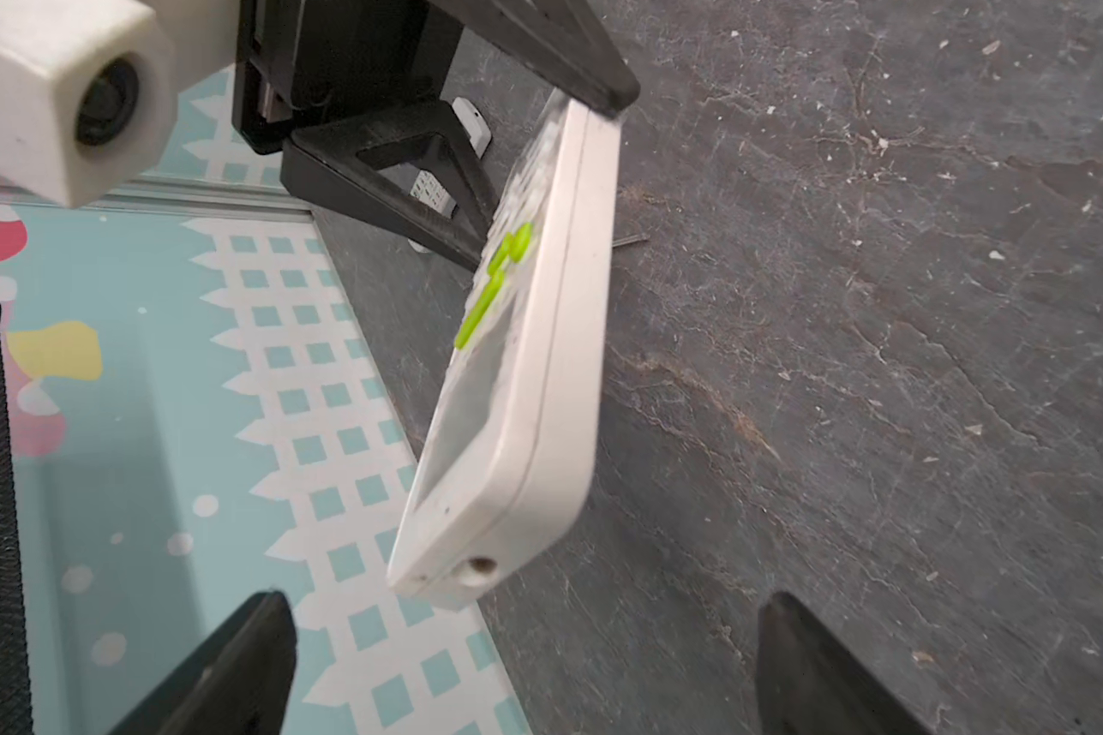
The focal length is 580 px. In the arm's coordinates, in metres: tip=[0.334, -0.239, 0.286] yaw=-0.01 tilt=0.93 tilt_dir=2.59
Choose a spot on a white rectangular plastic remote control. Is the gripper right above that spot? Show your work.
White rectangular plastic remote control: pixel (507, 460)
Spot straight below the gripper: (951, 390)
Offset right in the picture ≈ 0.011 m, after correcting for the viewing angle (in raw pixels, the point is left of the landing spot)
Offset up in the picture ≈ 0.030 m, after correcting for the viewing angle (in raw pixels, the point is below the landing spot)
Picture right, in the arm's axes = (cos(yaw), sin(yaw)) = (cos(-0.01), sin(-0.01)) = (1.000, -0.010)
Picture up, in the arm's axes = (-sin(yaw), cos(yaw)) = (0.010, 1.000)
Move = offset right · picture right + offset up · picture up = 0.011 · (1.000, -0.010) + 0.030 · (0.010, 1.000) = (0.011, 0.030) m
Target = tip + move = (0.334, -0.239) + (0.011, 0.030) = (0.345, -0.209) m
Length of the move = √(0.011² + 0.030²) = 0.032 m
Lined up (within 0.02 m)? 0.032 ≥ 0.02, so no
